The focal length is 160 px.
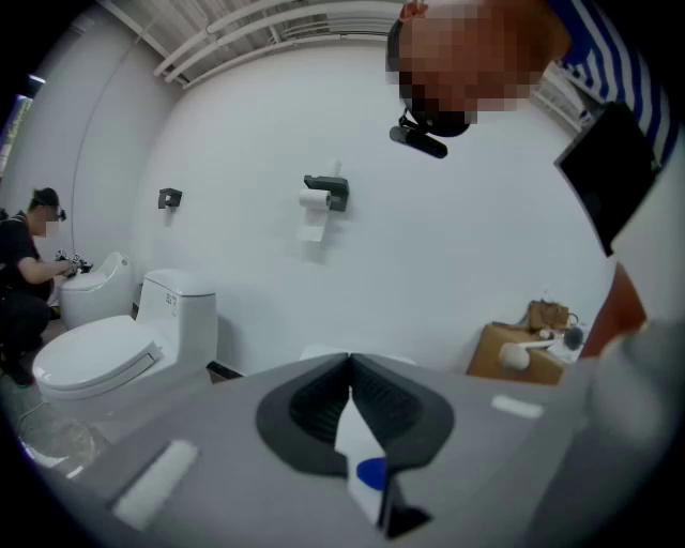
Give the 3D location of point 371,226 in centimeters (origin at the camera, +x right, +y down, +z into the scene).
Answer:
(10.3, -19.6, 65.9)

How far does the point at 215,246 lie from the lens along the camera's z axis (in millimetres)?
734

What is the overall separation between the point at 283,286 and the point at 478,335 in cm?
98.4

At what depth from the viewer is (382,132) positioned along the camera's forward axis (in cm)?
62.1

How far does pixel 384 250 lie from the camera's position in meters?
0.66

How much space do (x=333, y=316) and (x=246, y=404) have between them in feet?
2.17

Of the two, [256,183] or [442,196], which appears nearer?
[442,196]

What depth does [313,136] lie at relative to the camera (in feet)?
2.15

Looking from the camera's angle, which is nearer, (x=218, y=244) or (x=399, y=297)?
(x=399, y=297)

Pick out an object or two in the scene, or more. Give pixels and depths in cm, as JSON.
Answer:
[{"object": "paper holder", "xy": [339, 187], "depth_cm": 59.5}]

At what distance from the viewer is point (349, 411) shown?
0.30 m

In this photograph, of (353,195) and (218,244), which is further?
(218,244)

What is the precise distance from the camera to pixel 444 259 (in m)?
0.64

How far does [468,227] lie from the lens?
61.8cm

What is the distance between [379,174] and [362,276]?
0.46 metres

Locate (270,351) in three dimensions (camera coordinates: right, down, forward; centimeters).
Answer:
(-39.6, 40.5, 73.0)

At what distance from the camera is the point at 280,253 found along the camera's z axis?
0.70 m

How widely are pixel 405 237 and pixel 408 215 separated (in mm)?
95
